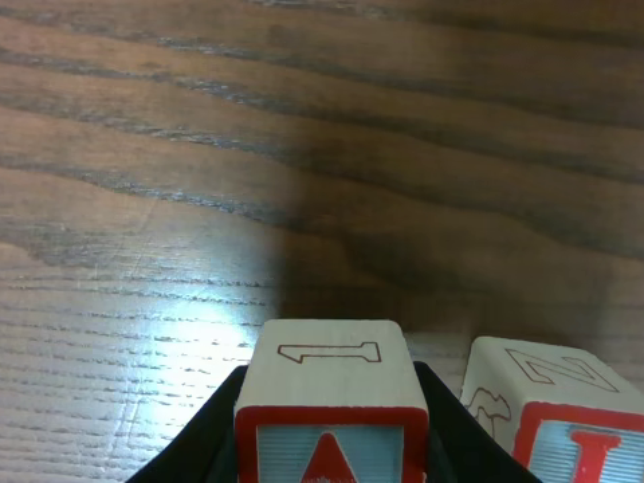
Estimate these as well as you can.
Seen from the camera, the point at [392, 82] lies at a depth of 101 mm.
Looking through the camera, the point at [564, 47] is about 98 mm away.
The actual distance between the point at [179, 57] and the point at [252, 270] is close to 53 mm.
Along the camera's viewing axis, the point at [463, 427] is 68 mm out.
